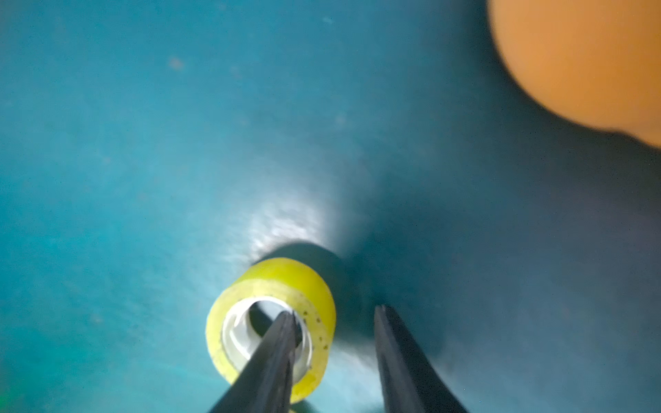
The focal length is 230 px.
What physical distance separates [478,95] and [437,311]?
0.247 feet

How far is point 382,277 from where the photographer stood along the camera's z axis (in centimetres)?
9.2

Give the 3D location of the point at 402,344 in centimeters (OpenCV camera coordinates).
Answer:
(2.3, 4.1, 7.1)

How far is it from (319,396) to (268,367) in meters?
0.06

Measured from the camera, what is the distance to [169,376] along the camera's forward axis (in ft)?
0.38

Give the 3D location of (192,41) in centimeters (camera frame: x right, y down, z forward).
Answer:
(-5.4, -5.9, 9.1)

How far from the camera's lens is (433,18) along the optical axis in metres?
0.08

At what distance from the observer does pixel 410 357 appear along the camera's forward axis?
66 mm

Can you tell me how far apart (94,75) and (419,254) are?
0.15 m

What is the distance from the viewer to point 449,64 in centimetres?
7.9

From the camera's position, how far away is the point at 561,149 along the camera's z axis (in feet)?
0.25

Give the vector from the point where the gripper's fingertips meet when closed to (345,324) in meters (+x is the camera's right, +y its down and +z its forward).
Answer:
(0.006, -0.002, 0.002)

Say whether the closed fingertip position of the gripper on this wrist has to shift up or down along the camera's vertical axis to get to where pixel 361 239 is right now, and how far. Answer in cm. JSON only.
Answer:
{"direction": "up", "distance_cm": 3.6}

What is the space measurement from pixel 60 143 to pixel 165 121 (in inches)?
2.23

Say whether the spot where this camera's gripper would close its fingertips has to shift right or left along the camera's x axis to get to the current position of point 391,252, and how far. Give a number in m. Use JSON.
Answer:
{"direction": "right", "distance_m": 0.024}

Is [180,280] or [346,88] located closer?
[346,88]

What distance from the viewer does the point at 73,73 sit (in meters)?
0.10

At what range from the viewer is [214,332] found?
0.275 feet

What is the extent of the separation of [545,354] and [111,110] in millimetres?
199

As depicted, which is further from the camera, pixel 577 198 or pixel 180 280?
pixel 180 280

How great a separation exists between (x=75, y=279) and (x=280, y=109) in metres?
0.13

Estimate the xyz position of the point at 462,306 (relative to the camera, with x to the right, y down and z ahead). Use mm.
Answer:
(51, 38, 89)

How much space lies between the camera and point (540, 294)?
0.08m

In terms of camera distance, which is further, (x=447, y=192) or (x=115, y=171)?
(x=115, y=171)

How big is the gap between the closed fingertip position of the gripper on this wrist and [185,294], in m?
0.07
